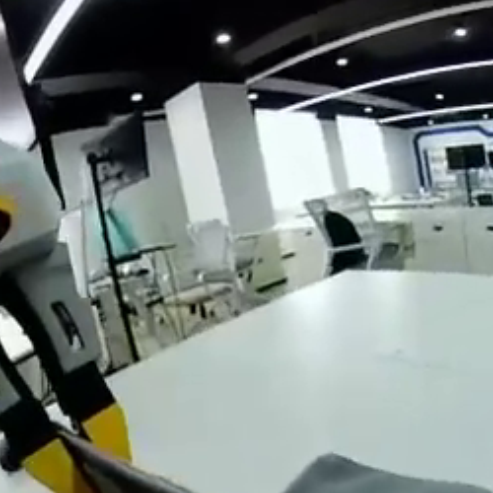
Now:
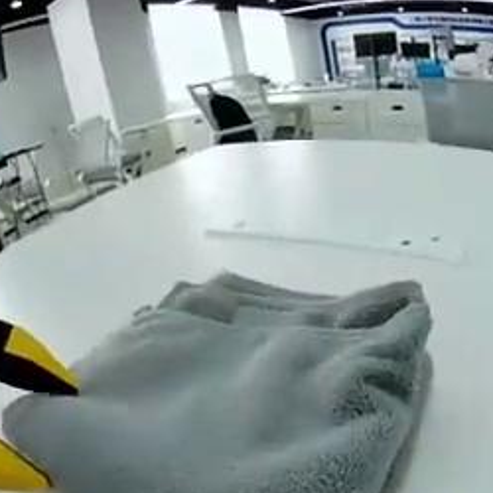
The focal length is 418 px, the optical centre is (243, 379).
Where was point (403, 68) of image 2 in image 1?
[490, 178]
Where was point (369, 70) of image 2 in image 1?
[461, 182]
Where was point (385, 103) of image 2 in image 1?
[480, 223]
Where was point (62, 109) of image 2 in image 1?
[178, 206]
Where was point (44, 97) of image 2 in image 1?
[162, 193]
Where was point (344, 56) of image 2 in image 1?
[435, 166]
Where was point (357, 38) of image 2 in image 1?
[449, 151]
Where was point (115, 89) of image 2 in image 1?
[229, 193]
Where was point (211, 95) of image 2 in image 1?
[325, 212]
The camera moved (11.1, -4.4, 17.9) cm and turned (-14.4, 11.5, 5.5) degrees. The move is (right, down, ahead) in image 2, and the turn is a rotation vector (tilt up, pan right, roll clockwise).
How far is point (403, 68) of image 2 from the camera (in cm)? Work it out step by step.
Same point in image 1: (490, 178)
Lens distortion: too large to triangulate
Depth ~ 407.7 cm
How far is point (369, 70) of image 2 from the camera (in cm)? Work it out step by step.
Same point in image 1: (461, 182)
Lens distortion: too large to triangulate
Depth ~ 427.8 cm
